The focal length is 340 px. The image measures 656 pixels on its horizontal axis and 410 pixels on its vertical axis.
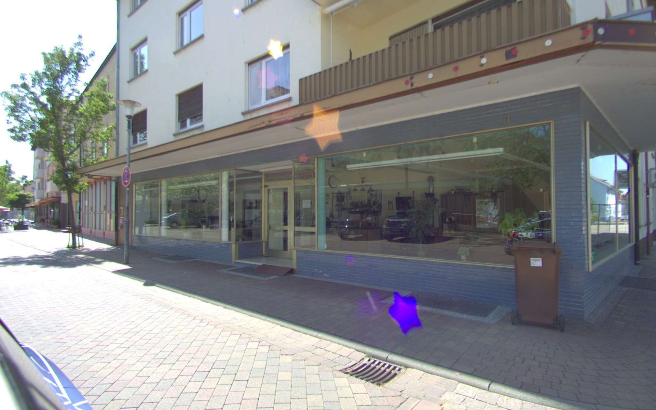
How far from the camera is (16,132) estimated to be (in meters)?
13.9

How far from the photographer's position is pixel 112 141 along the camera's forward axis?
18561 mm

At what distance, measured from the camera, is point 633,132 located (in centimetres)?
749

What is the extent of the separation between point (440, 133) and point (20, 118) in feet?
54.5

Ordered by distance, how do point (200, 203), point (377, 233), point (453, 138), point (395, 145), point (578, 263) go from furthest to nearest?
point (200, 203)
point (377, 233)
point (395, 145)
point (453, 138)
point (578, 263)

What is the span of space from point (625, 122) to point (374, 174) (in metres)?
7.32

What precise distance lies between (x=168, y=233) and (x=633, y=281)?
1466 cm

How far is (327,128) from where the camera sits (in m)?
7.13

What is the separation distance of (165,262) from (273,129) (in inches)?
234

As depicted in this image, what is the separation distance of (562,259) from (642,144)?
741 centimetres

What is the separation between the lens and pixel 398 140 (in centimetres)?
632

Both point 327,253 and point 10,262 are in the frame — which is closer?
point 327,253

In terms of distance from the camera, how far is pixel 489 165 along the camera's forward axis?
12.0m

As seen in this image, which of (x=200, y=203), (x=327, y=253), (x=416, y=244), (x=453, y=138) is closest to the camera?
(x=453, y=138)

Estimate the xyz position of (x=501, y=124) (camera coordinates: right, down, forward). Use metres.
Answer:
(2.76, -1.19, 5.27)

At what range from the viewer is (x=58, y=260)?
11.3 m

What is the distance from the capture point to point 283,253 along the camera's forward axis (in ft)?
32.4

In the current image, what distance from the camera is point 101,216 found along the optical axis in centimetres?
2017

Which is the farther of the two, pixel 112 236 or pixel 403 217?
pixel 112 236

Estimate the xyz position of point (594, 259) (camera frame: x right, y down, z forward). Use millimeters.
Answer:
(3772, 749, 4737)

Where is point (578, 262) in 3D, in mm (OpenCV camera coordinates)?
(3430, 762, 4578)

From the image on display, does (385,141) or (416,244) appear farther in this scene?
(416,244)

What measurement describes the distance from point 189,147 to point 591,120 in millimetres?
8075
